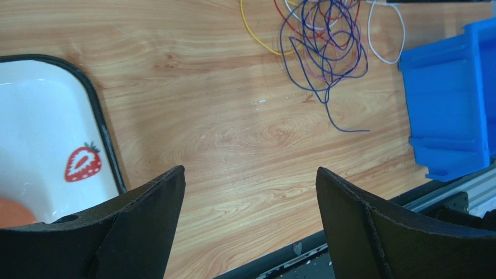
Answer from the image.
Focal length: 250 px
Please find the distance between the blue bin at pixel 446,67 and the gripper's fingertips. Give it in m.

0.376 metres

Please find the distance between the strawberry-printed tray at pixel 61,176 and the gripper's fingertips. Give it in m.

0.214 metres

